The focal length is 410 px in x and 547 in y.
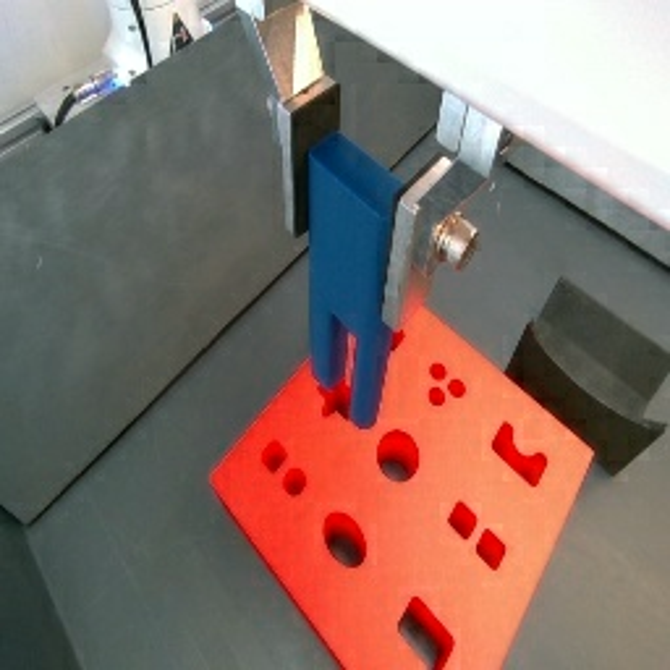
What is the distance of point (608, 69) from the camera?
0.207 feet

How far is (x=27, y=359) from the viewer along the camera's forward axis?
1.200 feet

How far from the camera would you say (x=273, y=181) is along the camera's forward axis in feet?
1.60

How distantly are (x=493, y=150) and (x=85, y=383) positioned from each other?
402 mm

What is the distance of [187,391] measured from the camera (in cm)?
43.8

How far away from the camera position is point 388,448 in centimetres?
37.1

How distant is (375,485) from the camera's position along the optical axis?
33.6 centimetres

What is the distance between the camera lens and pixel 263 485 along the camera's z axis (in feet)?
1.11

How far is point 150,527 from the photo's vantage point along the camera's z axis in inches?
14.80

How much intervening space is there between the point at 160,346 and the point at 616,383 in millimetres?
468

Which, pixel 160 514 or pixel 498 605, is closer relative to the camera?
pixel 498 605

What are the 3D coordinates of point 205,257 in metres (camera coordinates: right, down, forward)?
(-0.133, -0.066, 0.447)

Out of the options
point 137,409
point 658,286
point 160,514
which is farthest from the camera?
point 658,286

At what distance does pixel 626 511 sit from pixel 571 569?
72mm

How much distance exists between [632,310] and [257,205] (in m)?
0.44

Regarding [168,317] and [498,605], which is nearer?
[498,605]

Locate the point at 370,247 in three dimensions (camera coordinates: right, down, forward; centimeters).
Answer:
(1.4, -2.2, 13.4)

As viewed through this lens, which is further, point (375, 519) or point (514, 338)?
point (514, 338)

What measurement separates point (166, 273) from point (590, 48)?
418 mm

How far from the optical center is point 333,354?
0.20m

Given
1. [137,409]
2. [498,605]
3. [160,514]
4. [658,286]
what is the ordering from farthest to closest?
[658,286], [137,409], [160,514], [498,605]

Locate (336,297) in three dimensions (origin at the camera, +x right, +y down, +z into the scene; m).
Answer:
(0.004, -0.012, 0.163)
